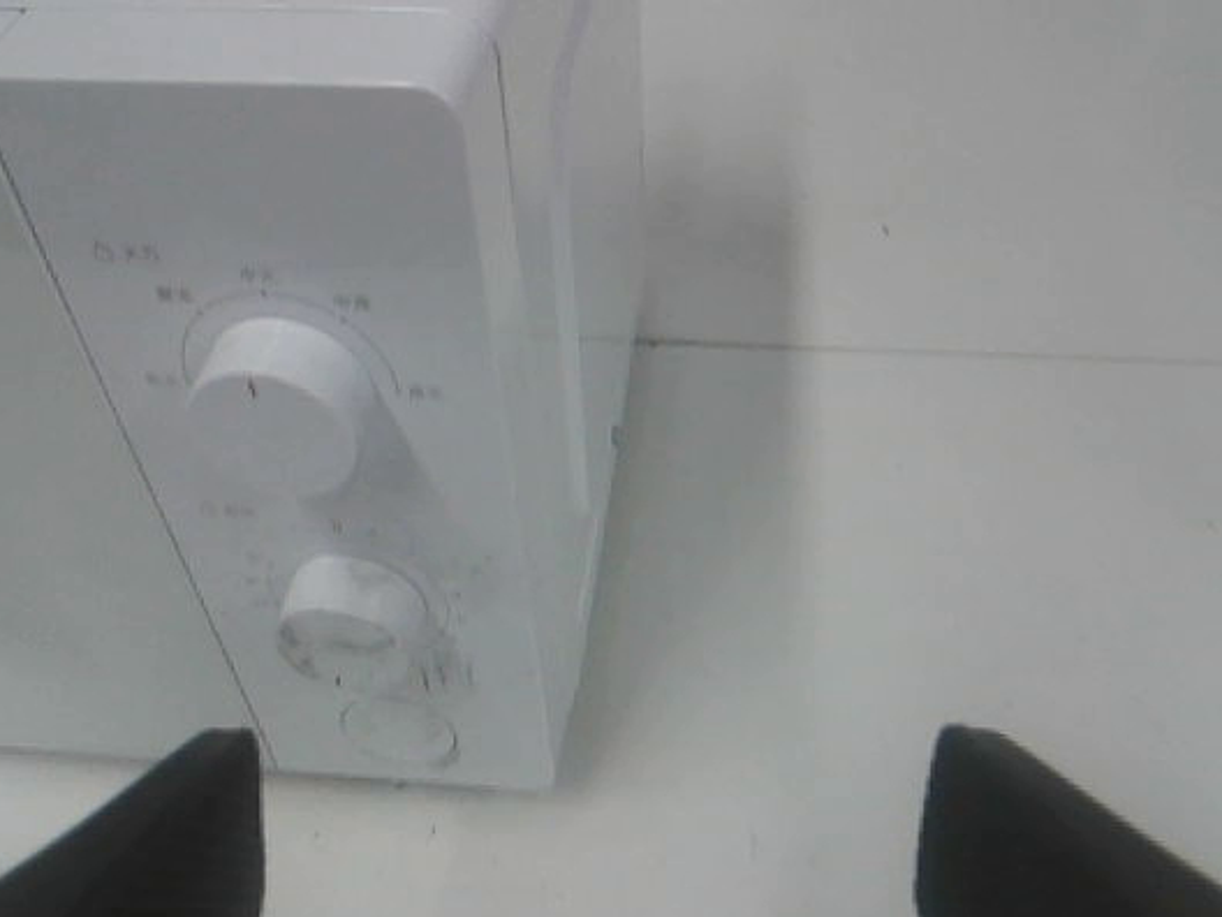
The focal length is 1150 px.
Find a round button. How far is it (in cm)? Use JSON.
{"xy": [281, 399], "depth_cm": 24.0}
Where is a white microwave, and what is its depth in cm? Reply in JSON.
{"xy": [246, 299], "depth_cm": 24.4}
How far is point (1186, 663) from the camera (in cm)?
41.8
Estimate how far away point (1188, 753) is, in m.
0.392
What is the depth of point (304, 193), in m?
0.224
